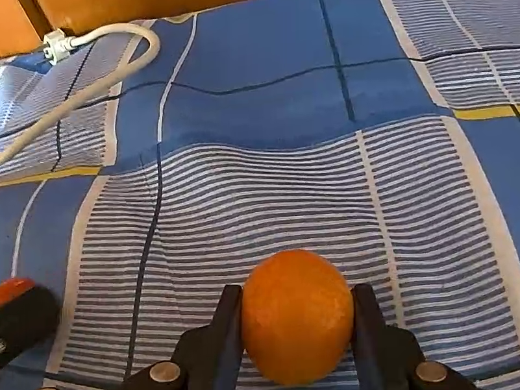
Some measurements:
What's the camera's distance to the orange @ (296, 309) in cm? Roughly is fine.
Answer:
10
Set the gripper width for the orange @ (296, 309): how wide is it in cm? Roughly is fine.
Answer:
3
